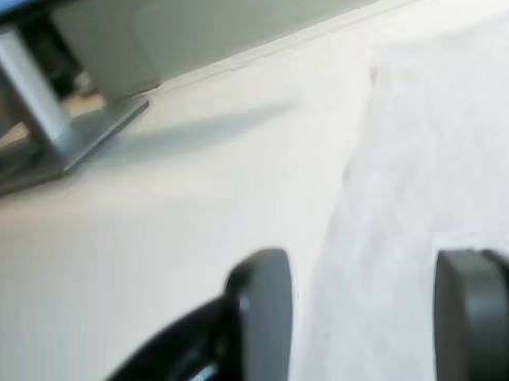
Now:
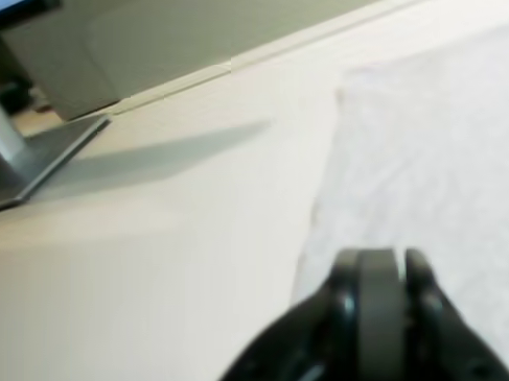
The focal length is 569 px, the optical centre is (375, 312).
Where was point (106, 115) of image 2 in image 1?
[147, 96]
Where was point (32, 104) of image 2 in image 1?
[78, 90]
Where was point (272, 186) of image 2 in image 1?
[306, 154]
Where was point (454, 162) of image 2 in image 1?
[483, 127]
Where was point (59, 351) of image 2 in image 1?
[102, 301]
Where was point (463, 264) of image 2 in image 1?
[489, 215]
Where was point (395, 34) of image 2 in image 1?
[429, 17]
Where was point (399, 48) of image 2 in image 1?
[433, 29]
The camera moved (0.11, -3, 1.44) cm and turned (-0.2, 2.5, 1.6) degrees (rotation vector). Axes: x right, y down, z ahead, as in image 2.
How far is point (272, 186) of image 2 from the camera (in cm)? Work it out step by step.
In image 1: (306, 154)
Lens distortion: small
Without the rotation = (306, 154) rotated by (0.2, -2.5, -1.6) degrees = (276, 153)
Disparity in y = 153 - 186 = -33 px
Pixels from centre = 153 - 312 = -159 px
Depth = (focal length × move down - pixels from centre × move ahead) / disparity = (569 × (-3) - (-159) × 1.44) / (-33) = (-1707 - (-228.96)) / (-33) = -1478.04 / (-33) = 44.8 cm
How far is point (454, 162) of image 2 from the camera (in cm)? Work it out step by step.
In image 1: (483, 127)
Lens distortion: small
Without the rotation = (483, 127) rotated by (0.2, -2.5, -1.6) degrees = (452, 124)
Disparity in y = 124 - 162 = -38 px
Pixels from centre = 124 - 312 = -188 px
Depth = (focal length × move down - pixels from centre × move ahead) / disparity = (569 × (-3) - (-188) × 1.44) / (-38) = (-1707 - (-270.72)) / (-38) = -1436.28 / (-38) = 37.8 cm
